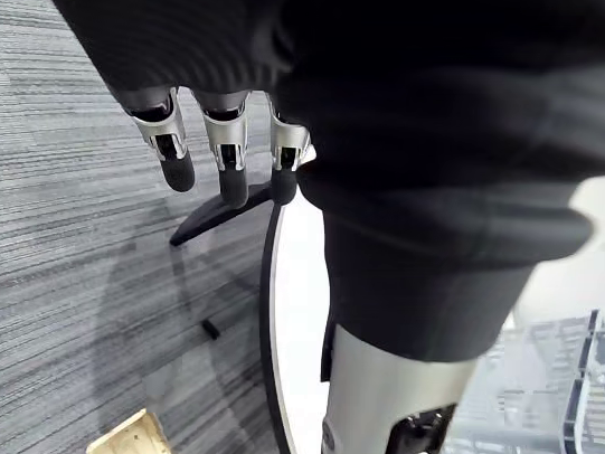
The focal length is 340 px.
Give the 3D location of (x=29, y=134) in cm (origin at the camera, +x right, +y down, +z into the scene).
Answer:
(-46.8, -15.7, 58.5)

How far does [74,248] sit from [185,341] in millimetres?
269

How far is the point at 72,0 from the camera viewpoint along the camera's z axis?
2.66 inches

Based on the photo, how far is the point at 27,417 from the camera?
19.45 inches

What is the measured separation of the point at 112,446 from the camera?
557mm

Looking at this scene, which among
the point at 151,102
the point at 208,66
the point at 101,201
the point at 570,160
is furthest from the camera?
the point at 101,201

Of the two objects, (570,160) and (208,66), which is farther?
(208,66)

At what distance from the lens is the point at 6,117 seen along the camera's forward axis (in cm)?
56.8

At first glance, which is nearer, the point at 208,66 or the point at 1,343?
the point at 208,66

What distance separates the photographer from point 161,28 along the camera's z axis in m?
0.070

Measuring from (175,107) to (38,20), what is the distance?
2.423 feet

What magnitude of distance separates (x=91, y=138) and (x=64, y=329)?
353 mm

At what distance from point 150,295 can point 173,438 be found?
27.6 cm

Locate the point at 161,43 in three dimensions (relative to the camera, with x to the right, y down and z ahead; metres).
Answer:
(-0.030, -0.039, 0.074)

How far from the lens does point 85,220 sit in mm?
613

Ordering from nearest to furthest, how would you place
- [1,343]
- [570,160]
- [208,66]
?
[570,160]
[208,66]
[1,343]

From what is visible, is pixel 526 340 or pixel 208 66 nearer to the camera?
pixel 208 66

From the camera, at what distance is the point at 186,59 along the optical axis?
79 millimetres

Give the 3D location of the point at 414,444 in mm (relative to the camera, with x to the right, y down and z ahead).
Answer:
(24, 46, 70)

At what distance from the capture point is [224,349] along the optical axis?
0.736m

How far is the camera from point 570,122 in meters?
0.048

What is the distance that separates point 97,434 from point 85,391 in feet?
0.244

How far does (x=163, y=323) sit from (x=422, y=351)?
69.0 centimetres
